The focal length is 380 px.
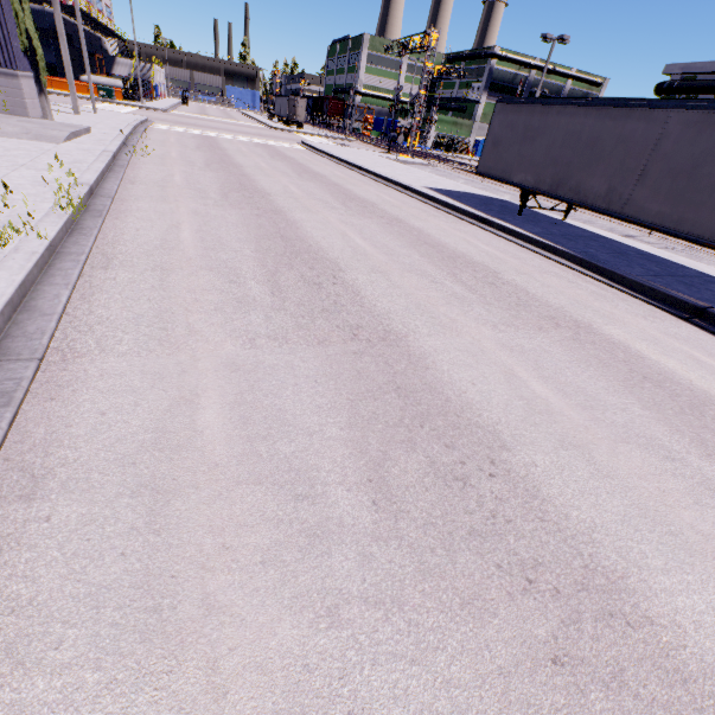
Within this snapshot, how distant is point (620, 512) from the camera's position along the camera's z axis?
10.4ft

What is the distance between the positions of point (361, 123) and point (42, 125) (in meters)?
71.5

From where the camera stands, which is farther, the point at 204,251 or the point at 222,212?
the point at 222,212

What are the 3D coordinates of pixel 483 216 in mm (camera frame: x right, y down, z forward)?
(4299, -4839, 13134)

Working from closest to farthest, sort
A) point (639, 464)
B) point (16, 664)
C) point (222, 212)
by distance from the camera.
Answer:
point (16, 664)
point (639, 464)
point (222, 212)

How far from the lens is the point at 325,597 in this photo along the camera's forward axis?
2.24 m

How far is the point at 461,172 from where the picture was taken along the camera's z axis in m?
29.0

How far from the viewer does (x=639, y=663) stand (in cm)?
222

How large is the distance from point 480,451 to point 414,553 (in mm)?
1308

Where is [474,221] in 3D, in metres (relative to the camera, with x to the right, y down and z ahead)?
(4.07, -4.74, 13.31)

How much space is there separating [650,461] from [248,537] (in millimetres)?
3857

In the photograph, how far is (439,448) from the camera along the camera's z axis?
3.47 meters

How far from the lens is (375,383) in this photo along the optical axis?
417 centimetres

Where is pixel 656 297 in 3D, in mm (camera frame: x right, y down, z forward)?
(6636, -1344, 8569)

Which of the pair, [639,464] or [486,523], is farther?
[639,464]

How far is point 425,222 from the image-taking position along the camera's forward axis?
39.8 ft

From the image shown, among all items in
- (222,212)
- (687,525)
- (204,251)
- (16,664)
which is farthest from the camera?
(222,212)

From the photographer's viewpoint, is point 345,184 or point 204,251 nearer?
point 204,251

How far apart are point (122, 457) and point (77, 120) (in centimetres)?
2384

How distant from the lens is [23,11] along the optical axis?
14345 mm

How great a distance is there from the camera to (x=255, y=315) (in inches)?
199

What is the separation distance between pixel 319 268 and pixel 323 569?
552 cm

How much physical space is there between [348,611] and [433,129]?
73.5m
